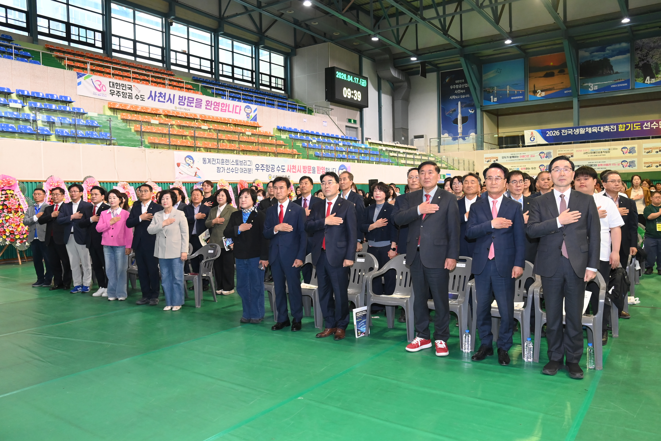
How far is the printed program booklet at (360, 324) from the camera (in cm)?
470.9
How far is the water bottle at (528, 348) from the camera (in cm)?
387.3
